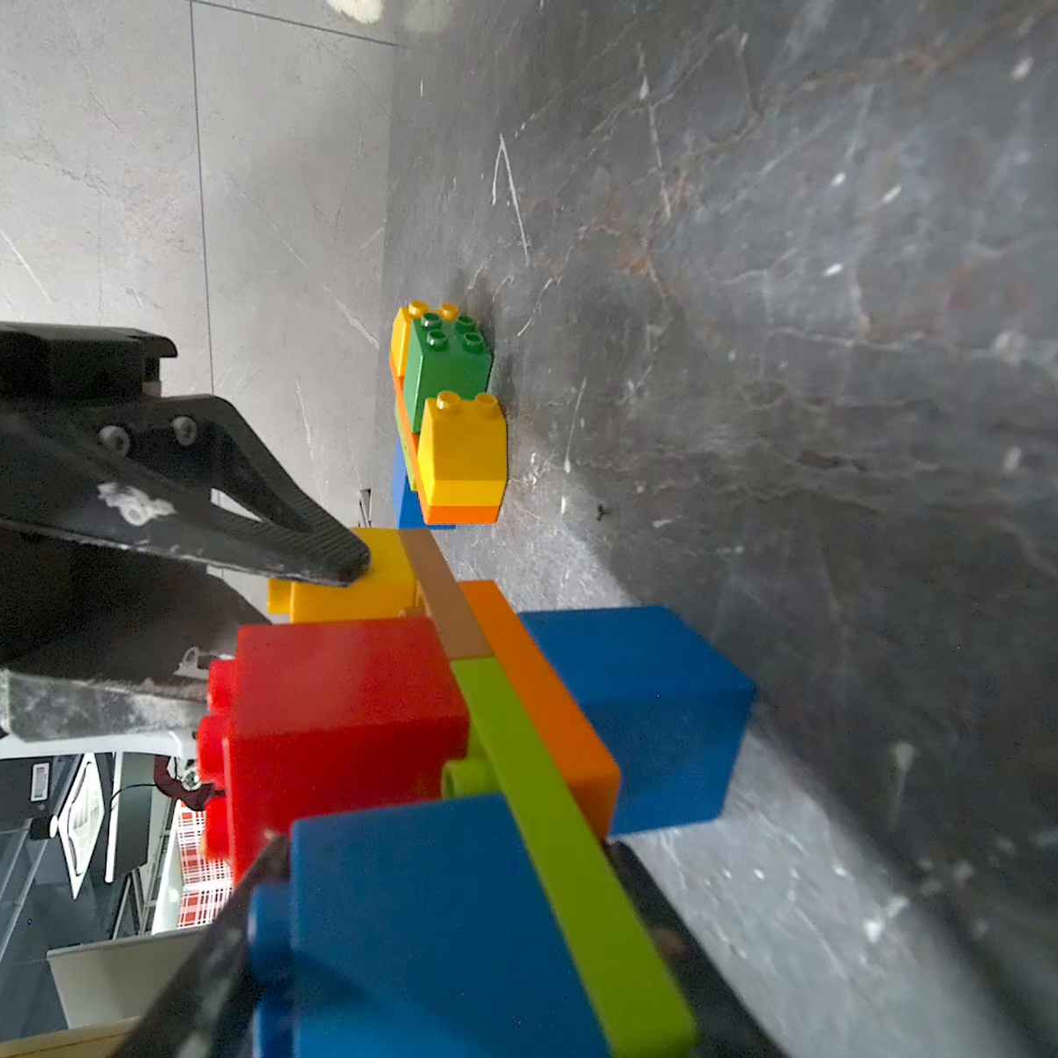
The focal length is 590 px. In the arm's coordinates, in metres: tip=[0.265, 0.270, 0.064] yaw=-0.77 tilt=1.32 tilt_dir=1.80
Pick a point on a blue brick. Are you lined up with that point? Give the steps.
Blue brick: pixel (665, 699)
Going straight down, the gripper lands at: (765, 829)
Error right in the image ≈ -0.002 m
Error up in the image ≈ 0.023 m
Image right, in the arm's axes = (cos(yaw), sin(yaw)) = (cos(-0.77), sin(-0.77)) = (0.718, -0.696)
Image up, in the arm's axes = (-sin(yaw), cos(yaw)) = (0.696, 0.718)
Move = error right × image right + error up × image up = -0.002 × (0.718, -0.696) + 0.023 × (0.696, 0.718) = (0.015, 0.018) m
New position = tip + move = (0.265, 0.270) + (0.015, 0.018) = (0.280, 0.288) m
Length of the move = √(0.015² + 0.018²) = 0.023 m
Lined up (within 0.02 m)? 0.023 ≥ 0.02, so no
